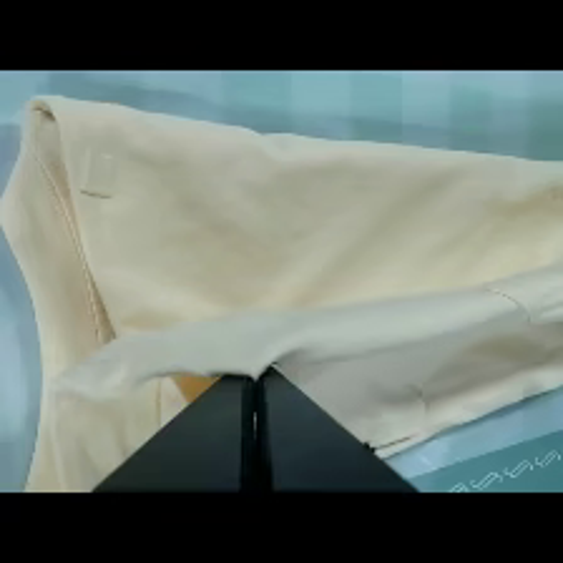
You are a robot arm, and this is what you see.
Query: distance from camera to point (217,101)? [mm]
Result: Approx. 281 mm.
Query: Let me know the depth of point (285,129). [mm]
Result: Approx. 302 mm.
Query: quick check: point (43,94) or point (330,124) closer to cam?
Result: Point (43,94).
